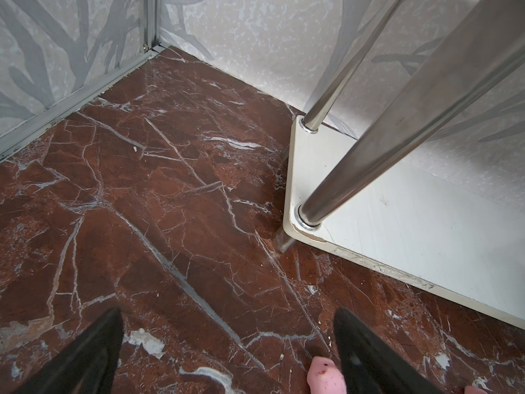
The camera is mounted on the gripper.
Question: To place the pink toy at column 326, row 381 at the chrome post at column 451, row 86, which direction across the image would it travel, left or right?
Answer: right

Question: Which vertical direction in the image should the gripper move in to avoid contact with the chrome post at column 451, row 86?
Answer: down

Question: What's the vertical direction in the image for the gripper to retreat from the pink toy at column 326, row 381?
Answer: up

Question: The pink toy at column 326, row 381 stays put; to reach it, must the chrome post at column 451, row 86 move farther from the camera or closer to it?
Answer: farther

